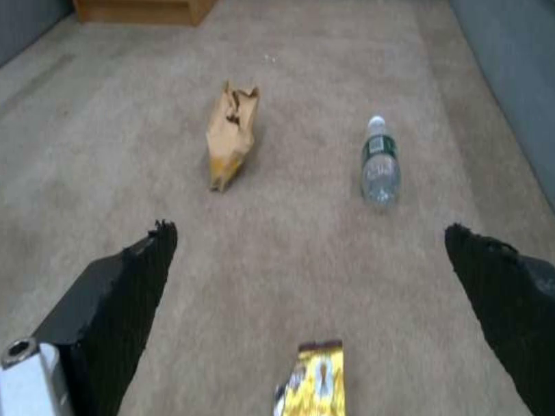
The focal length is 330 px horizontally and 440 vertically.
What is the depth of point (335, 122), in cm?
67.9
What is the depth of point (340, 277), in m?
0.444
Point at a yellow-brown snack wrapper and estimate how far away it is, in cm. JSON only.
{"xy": [314, 399], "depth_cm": 33.0}
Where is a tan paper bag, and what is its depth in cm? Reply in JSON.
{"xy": [232, 133], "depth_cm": 56.3}
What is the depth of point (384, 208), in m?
0.524
